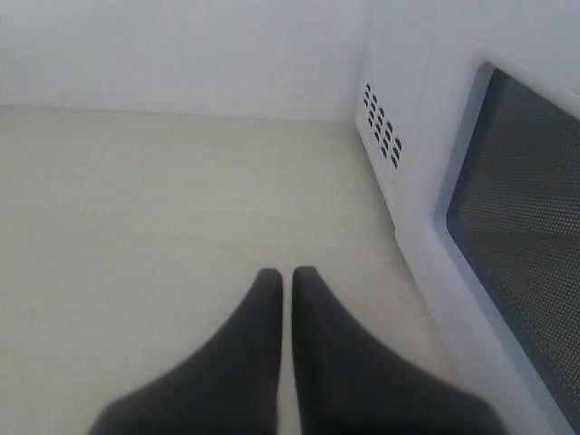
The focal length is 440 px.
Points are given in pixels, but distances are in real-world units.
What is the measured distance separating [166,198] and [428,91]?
0.279 meters

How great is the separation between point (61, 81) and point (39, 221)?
0.274 meters

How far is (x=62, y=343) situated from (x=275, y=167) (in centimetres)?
30.3

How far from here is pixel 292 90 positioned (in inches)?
24.44

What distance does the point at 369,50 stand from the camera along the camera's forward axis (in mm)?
566

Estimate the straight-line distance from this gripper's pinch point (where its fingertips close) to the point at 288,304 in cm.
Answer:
1.2

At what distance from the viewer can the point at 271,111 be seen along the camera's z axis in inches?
25.21

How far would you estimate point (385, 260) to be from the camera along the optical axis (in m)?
0.405

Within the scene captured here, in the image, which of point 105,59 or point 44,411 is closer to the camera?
point 44,411

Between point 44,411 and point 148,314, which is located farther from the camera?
point 148,314

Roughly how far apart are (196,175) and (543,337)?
1.252 feet

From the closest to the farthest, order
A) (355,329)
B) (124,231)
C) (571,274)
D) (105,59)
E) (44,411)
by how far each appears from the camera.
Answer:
(355,329) → (571,274) → (44,411) → (124,231) → (105,59)

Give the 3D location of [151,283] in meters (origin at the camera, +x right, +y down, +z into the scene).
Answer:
(-0.111, 0.070, 0.365)

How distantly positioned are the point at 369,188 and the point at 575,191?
11.89 inches

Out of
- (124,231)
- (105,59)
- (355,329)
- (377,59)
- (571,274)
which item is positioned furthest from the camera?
(105,59)

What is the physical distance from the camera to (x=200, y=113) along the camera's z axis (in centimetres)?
64.1

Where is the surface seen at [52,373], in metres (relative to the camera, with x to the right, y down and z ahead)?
(-0.152, 0.114, 0.291)

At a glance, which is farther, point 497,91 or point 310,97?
point 310,97

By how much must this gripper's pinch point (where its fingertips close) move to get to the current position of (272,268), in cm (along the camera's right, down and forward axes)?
(-1.5, 3.0, 26.9)

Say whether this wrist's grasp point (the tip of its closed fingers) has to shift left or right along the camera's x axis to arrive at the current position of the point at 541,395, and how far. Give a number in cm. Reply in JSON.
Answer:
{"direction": "right", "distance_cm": 12.6}

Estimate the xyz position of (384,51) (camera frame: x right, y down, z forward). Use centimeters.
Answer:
(10.7, -16.2, 49.6)

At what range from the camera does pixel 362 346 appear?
0.077 metres

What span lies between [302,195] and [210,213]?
0.103 m

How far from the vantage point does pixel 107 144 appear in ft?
1.834

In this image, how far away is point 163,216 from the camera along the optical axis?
44.3cm

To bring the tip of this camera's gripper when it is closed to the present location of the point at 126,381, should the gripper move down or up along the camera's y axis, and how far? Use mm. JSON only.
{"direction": "down", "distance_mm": 87}

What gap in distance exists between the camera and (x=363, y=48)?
58.8 centimetres
